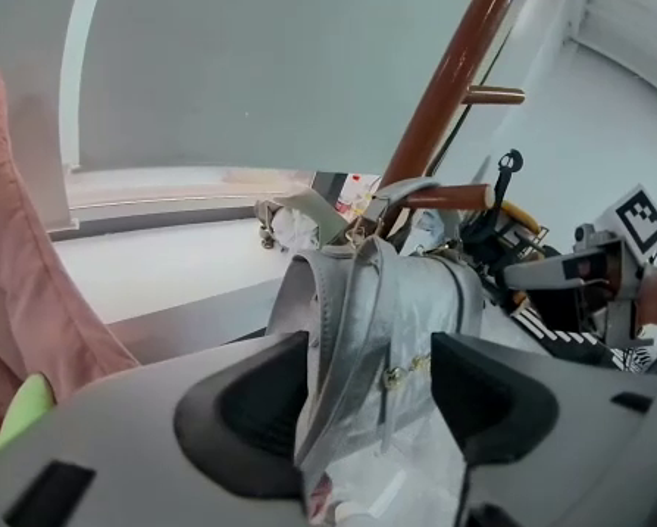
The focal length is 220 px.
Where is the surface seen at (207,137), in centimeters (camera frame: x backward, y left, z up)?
(-45.1, 29.5, 28.1)

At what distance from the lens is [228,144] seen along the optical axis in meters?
0.495

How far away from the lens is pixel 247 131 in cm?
49.6

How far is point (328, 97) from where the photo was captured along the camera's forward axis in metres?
0.538

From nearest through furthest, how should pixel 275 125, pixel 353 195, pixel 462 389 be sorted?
pixel 462 389
pixel 275 125
pixel 353 195

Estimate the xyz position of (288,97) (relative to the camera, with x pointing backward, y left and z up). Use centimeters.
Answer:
(-48.2, 11.9, 42.0)

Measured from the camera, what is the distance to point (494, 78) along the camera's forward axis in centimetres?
83.5

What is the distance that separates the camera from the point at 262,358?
0.072m

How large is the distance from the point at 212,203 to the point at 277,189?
27.8cm

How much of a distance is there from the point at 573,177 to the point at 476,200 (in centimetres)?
240.1

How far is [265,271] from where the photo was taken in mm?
659

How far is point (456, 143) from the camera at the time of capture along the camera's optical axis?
1161 mm

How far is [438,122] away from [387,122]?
29.51 inches

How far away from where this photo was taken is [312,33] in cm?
36.8

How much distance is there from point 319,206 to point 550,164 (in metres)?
2.188

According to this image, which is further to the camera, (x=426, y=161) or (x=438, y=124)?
(x=426, y=161)

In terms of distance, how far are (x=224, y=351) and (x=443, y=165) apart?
5.246 feet

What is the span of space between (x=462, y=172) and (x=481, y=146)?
219mm

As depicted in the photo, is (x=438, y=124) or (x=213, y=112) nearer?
(x=438, y=124)

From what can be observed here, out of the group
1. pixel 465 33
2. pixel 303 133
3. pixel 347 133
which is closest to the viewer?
pixel 465 33

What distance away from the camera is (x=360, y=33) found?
411mm

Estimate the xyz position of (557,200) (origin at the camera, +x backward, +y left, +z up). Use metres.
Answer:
(-1.310, -2.068, 0.501)
